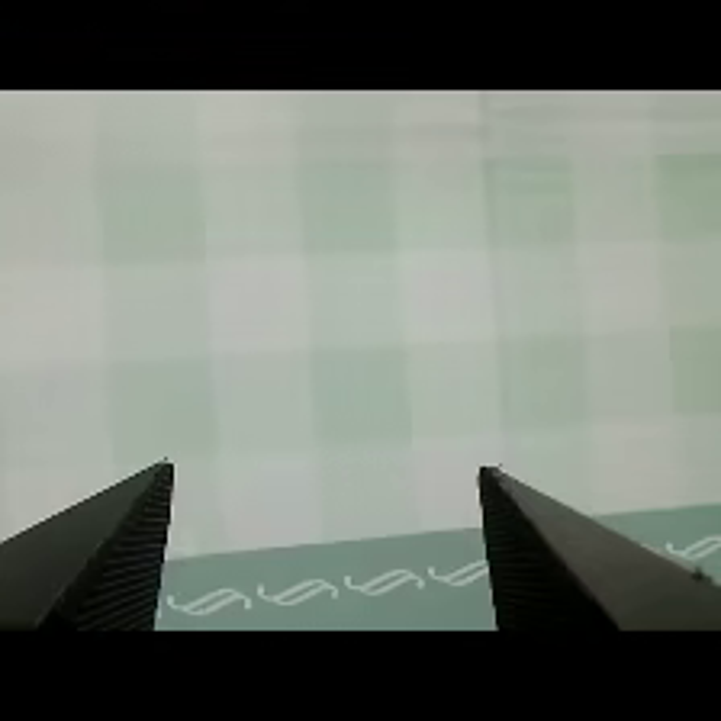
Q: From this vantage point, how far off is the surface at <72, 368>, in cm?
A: 29.5 cm.
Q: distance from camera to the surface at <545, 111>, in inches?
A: 13.0 in.
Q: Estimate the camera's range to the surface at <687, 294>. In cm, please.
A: 33.8 cm.
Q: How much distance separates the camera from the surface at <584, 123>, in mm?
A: 332 mm.
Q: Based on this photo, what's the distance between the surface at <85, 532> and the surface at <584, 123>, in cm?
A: 30.3 cm.
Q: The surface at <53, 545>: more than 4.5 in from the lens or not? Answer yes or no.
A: No.
